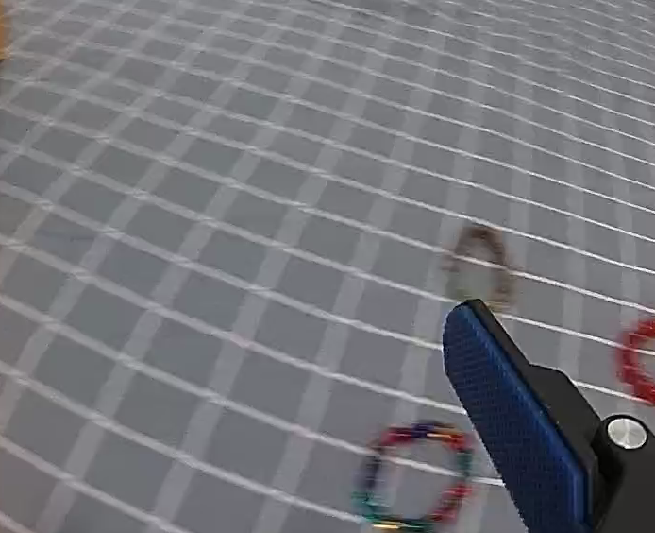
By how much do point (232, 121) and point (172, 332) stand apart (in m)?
0.190

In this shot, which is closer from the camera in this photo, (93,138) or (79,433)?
(79,433)

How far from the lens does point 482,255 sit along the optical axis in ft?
1.287

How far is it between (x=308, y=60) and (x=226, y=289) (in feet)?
0.857

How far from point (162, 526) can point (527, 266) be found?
284 millimetres

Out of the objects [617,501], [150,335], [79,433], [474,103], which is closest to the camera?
[617,501]

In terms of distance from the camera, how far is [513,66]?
564mm

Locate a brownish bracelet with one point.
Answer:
[481,265]

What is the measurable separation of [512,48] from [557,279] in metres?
0.312

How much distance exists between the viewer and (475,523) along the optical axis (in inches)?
11.24

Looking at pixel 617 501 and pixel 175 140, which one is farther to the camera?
pixel 175 140

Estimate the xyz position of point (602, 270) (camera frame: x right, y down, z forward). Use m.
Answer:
(0.208, 0.012, 0.405)

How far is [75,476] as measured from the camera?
0.854ft

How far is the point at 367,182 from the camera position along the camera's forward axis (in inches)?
16.45

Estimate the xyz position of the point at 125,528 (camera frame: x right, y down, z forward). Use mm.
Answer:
(-90, 132, 253)

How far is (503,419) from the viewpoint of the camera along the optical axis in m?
0.095

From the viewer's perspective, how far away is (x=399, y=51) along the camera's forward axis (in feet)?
1.778

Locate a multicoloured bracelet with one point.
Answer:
(413, 477)

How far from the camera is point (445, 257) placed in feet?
1.272
